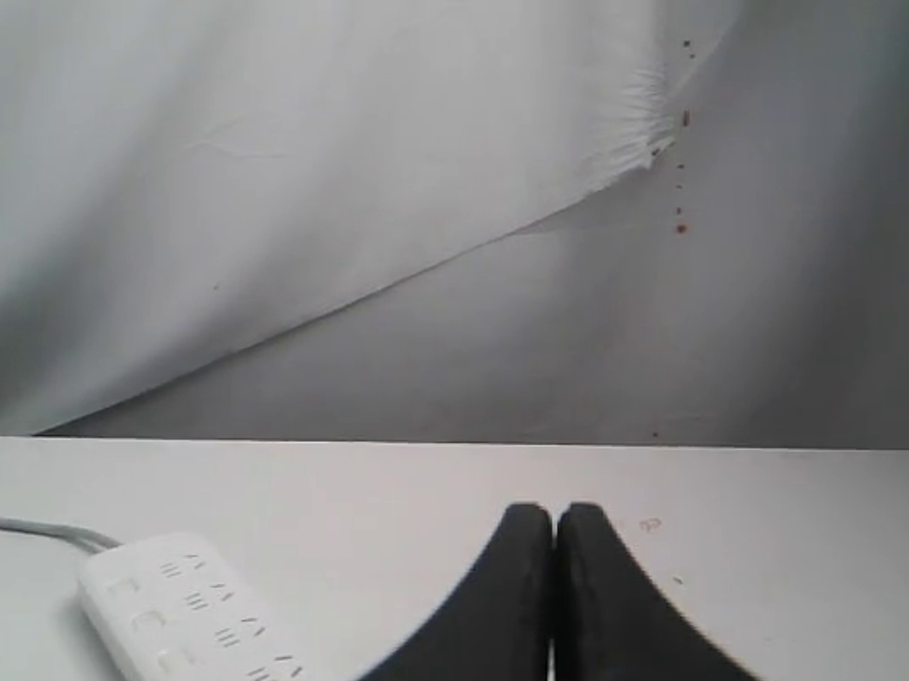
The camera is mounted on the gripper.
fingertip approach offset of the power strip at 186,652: 25 cm
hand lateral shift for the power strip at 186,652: left: 18 cm
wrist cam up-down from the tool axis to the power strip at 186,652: down: 21 cm
